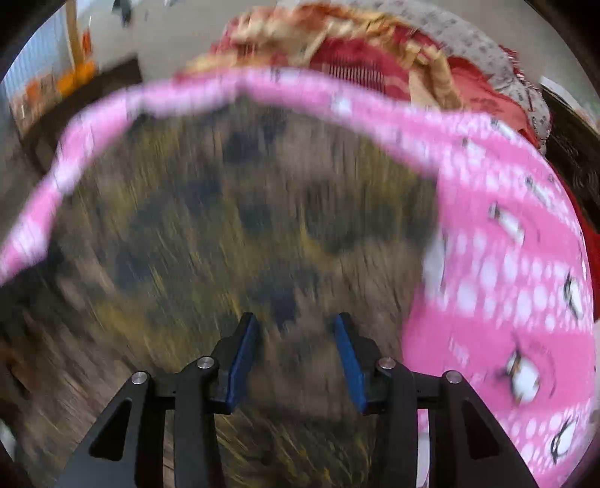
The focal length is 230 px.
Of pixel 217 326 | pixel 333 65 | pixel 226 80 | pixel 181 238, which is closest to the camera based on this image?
pixel 217 326

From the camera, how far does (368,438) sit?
0.278ft

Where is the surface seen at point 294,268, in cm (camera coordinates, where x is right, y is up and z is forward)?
(-0.1, -0.5, 12.9)

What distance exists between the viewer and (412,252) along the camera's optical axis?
13.1 cm

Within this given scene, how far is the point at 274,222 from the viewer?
13.8 centimetres

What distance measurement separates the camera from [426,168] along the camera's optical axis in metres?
0.155

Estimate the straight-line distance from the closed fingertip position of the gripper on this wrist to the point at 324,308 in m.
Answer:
0.020

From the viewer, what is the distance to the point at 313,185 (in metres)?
0.142

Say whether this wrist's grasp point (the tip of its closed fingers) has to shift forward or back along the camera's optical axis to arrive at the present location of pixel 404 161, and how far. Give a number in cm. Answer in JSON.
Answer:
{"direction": "forward", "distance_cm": 2.5}

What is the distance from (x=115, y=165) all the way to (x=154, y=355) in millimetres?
232

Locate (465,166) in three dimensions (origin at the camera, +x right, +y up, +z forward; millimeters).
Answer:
(179, 97, 179)

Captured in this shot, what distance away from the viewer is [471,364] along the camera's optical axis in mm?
107

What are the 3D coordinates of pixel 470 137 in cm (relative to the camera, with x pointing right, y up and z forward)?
(24.1, 16.7, 21.7)

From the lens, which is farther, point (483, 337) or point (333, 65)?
point (333, 65)

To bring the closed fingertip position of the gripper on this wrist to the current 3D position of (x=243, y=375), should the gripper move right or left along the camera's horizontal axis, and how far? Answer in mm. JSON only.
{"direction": "left", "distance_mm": 22}

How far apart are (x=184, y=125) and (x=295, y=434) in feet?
0.833

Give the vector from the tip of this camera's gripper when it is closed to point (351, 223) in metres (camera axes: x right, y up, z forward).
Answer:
(0.032, 0.057, 0.004)

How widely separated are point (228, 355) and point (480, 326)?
16.1 centimetres

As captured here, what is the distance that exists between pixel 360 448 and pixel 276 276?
0.345 ft

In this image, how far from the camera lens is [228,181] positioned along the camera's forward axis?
152 millimetres

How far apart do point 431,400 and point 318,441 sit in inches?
2.37

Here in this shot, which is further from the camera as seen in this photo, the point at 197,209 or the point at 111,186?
the point at 111,186

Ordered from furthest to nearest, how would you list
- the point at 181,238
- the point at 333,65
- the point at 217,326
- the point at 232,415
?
the point at 333,65
the point at 181,238
the point at 217,326
the point at 232,415

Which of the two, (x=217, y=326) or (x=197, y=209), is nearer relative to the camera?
(x=217, y=326)

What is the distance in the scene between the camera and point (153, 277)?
13.0cm

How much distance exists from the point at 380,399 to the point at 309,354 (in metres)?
0.054

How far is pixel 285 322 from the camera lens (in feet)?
0.389
